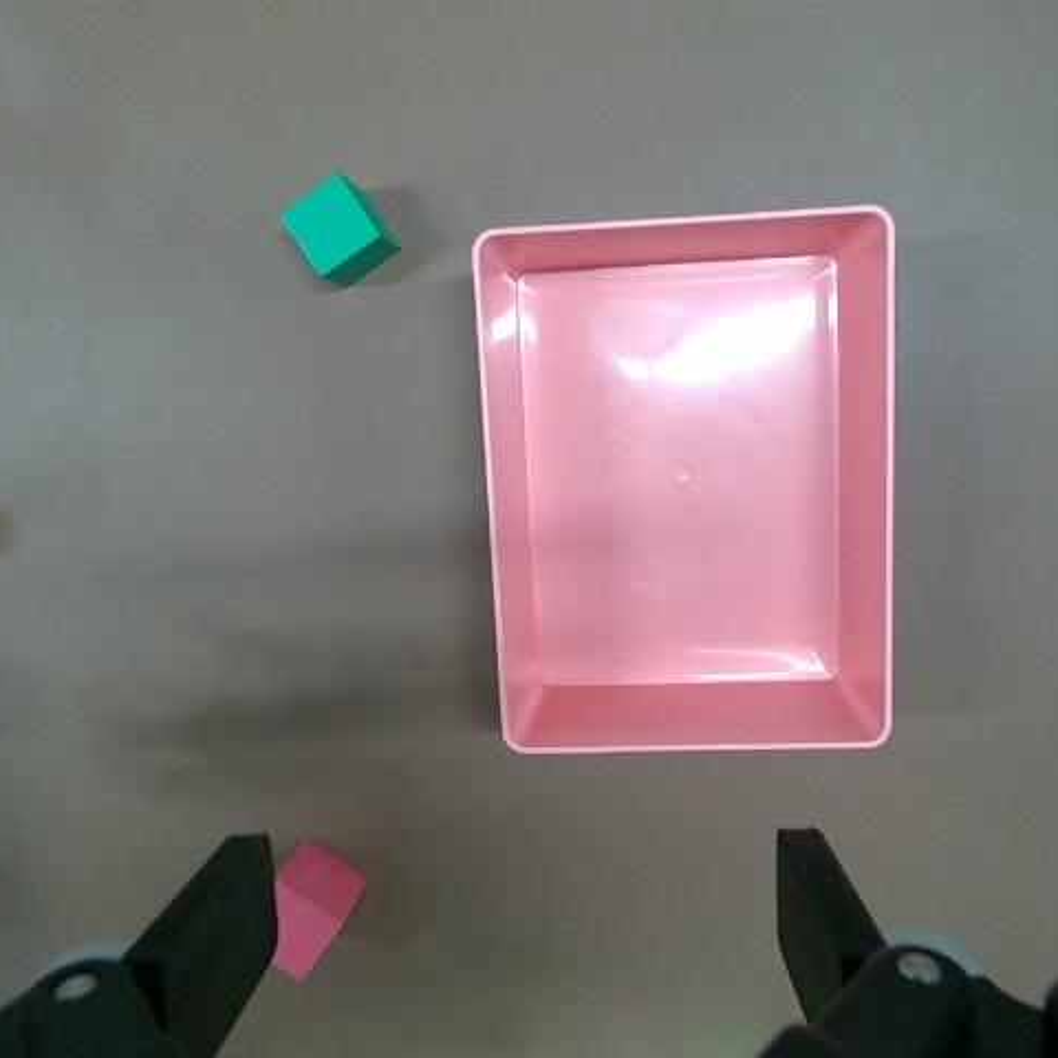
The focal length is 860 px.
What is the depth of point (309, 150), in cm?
59.0
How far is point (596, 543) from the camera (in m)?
0.619
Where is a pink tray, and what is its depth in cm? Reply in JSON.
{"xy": [688, 373], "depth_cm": 59.3}
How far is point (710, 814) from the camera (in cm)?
64.4
